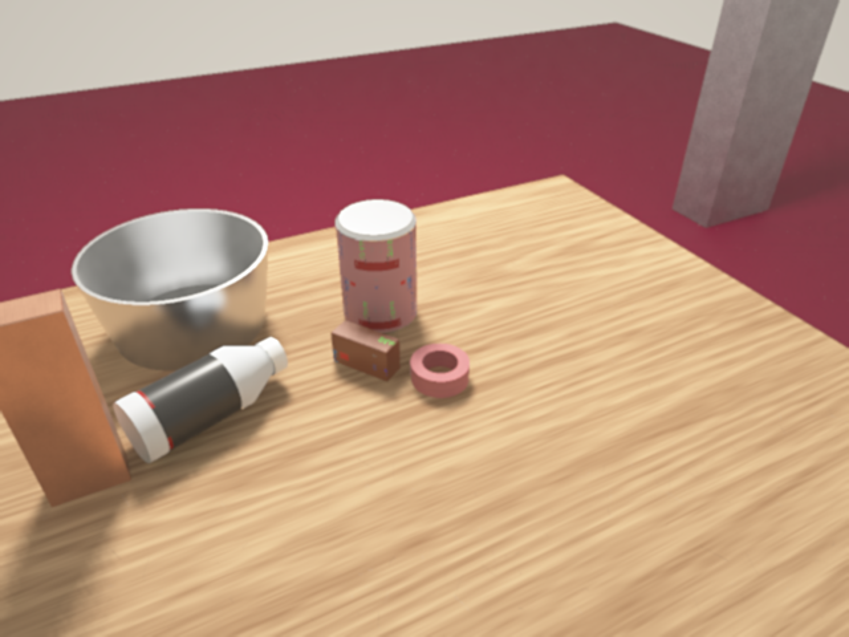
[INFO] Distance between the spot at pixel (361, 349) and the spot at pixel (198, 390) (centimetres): 14.1
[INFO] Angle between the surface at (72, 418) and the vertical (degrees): 0
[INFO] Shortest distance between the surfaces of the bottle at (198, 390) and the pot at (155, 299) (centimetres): 2.8
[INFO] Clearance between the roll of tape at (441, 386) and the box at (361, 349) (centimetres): 1.2
